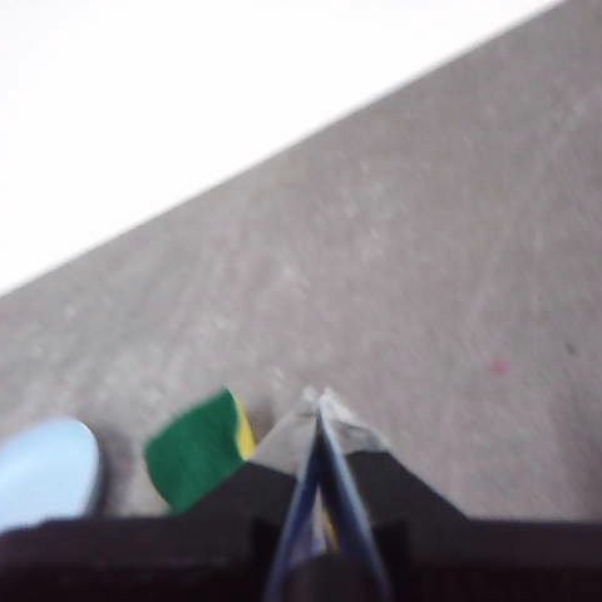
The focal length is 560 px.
(1) How far to the left or right of where the gripper is pointing is the plate @ 9,491?
Solution: left: 9.8 inches
(2) Please report the distance between the fingertips and the cloth @ 200,464.
Solution: ~8.3 inches
(3) What's the along-axis gap between the gripper tips and the plate @ 9,491?
Solution: ~10.1 inches
(4) Determine the vertical component, in the gripper camera image, of the plate @ 9,491's offset from the gripper's pointing line.
Solution: down: 9.4 inches
